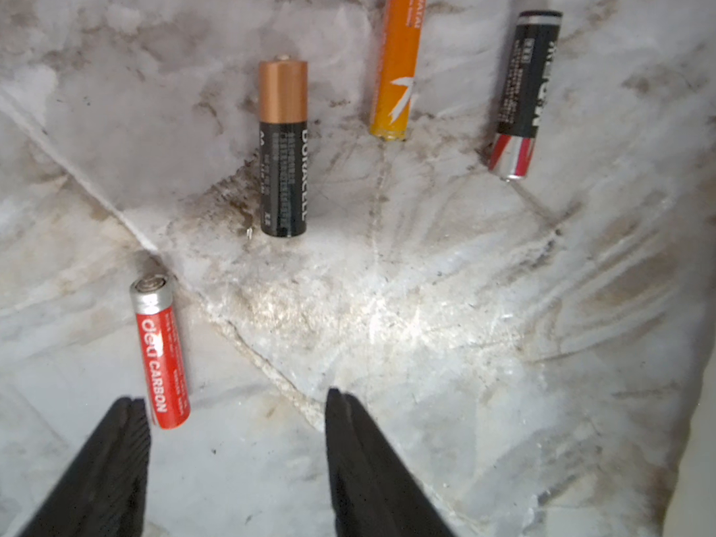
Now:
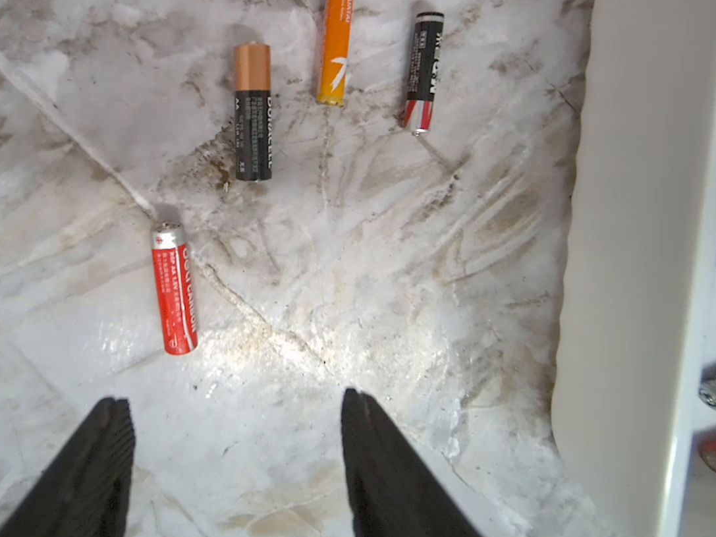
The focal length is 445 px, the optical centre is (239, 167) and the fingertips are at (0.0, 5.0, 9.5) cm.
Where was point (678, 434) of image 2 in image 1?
out of view
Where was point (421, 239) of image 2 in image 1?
[503, 307]
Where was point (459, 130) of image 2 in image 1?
[569, 171]
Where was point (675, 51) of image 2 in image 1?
out of view
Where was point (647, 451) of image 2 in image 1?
out of view
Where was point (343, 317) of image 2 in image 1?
[393, 392]
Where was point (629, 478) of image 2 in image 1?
out of view
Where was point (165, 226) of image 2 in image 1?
[151, 287]
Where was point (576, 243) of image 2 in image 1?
out of view
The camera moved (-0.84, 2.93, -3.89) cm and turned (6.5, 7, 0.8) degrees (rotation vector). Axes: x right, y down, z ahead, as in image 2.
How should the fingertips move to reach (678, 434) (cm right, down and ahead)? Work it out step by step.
Same point in image 1: out of view, so can't triangulate
Estimated depth ~ 12.5 cm
Right of the camera ~ 12.4 cm
Down from the camera ~ 7.0 cm
Offset = (right, down, depth) - fingertips = (12.4, 7.0, 12.5) - (0.0, 5.0, 9.5) = (12.4, 2.0, 3.0) cm
Between the fingers? no
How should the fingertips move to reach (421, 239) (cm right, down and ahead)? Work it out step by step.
Same point in image 1: (503, 307)
Lens distortion: small
Corrected for the turn = (503, 307) rotated by (-6.5, -7, -0.8) degrees = (445, 351)
Shift in y = 351 - 239 = 112 px
Pixels from centre = 351 - 167 = 184 px
Depth = (focal length * move down - pixels from centre * move ahead) / shift = (445 * 2.93 - 184 * (-3.89)) / 112 = (1303.85 - (-715.76)) / 112 = 2019.61 / 112 = 18.0 cm
Right of the camera ~ 7.4 cm
Down from the camera ~ 2.7 cm
Offset = (right, down, depth) - fingertips = (7.4, 2.7, 18.0) - (0.0, 5.0, 9.5) = (7.4, -2.3, 8.5) cm
Between the fingers? no
